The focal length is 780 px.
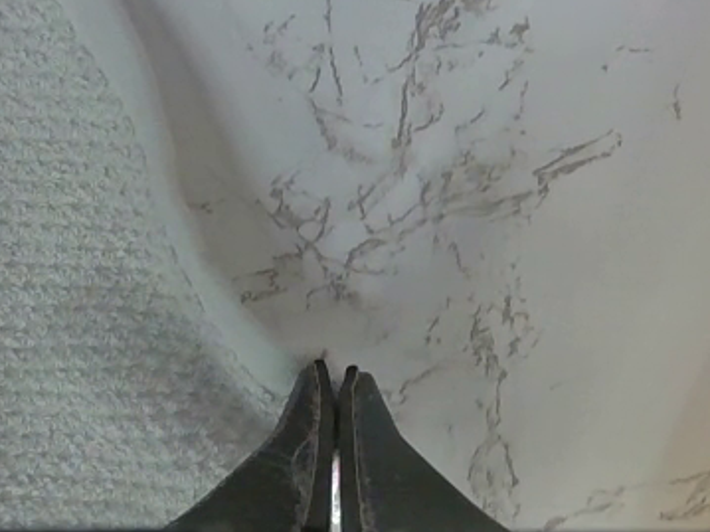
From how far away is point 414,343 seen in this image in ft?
0.552

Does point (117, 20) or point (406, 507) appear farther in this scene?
point (117, 20)

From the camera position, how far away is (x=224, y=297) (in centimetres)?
16.7

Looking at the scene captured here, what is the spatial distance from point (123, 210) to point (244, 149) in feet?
0.095

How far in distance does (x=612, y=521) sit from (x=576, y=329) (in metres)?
0.048

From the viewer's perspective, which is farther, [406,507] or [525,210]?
[525,210]

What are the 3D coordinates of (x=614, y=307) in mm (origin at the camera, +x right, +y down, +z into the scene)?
(56, 9, 166)

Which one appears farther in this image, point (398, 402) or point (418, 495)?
point (398, 402)

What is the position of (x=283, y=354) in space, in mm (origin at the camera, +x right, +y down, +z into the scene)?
(-16, 20, 169)

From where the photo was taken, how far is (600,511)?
0.580ft

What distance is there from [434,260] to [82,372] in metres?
0.081

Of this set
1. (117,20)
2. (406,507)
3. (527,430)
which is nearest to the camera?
(406,507)

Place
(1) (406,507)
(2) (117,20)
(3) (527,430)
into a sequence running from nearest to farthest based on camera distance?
(1) (406,507), (2) (117,20), (3) (527,430)

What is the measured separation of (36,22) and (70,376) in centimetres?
7.4

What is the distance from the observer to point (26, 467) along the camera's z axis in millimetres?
172

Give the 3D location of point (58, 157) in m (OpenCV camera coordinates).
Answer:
(-0.062, -0.023, 0.161)

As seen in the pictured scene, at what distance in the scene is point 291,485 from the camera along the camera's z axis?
90 millimetres

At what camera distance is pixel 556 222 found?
0.162m

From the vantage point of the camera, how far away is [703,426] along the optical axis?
17.2 cm

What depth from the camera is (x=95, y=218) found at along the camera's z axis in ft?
0.537

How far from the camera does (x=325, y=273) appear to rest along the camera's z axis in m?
0.165

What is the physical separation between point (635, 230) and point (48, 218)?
4.88 inches

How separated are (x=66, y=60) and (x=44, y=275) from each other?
1.79 inches
